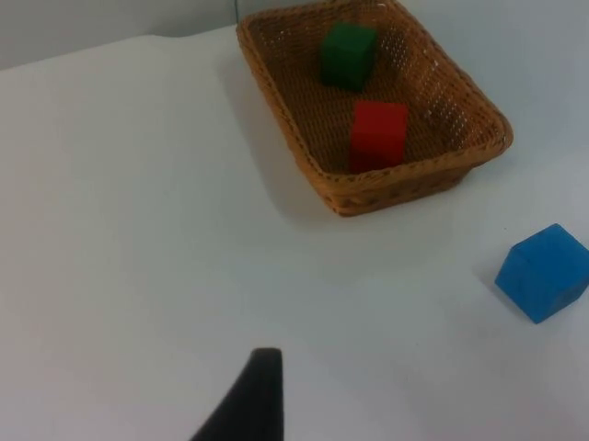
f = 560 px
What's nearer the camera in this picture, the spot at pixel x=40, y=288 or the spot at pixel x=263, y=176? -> The spot at pixel x=40, y=288 is closest.
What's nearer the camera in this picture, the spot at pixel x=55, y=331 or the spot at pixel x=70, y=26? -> The spot at pixel x=55, y=331 is closest.
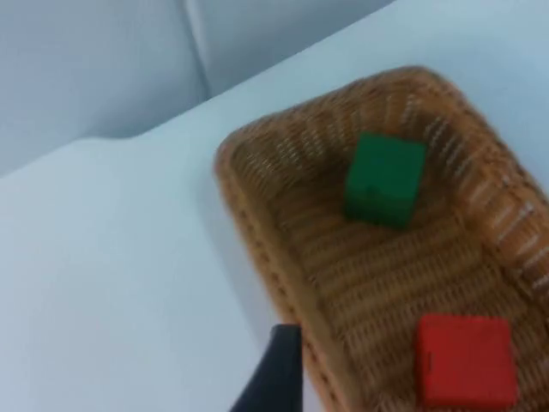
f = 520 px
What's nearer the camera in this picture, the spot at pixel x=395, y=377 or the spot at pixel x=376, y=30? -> The spot at pixel x=395, y=377 is closest.
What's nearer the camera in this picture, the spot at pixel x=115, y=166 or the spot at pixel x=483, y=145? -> The spot at pixel x=483, y=145 is closest.
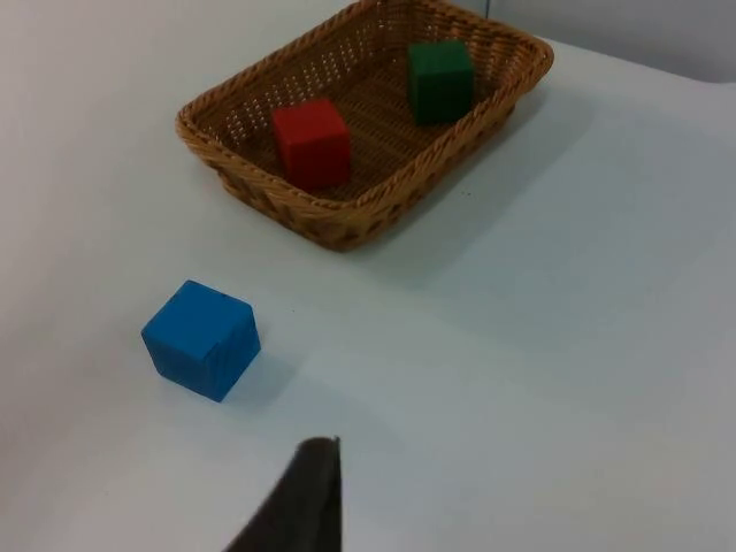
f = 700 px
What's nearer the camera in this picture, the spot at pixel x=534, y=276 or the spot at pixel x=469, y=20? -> The spot at pixel x=534, y=276 is closest.
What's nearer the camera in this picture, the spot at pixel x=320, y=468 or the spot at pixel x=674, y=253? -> The spot at pixel x=320, y=468 is closest.
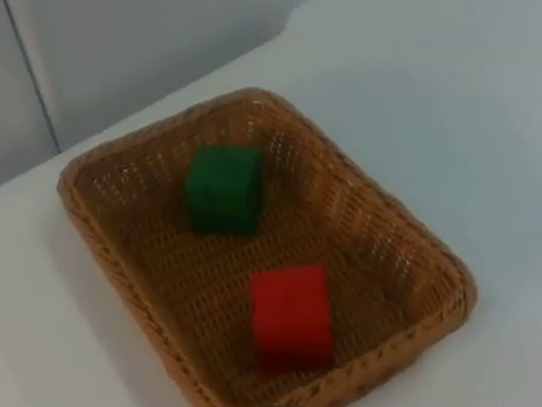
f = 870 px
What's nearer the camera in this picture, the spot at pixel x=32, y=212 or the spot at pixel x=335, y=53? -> The spot at pixel x=32, y=212 is closest.
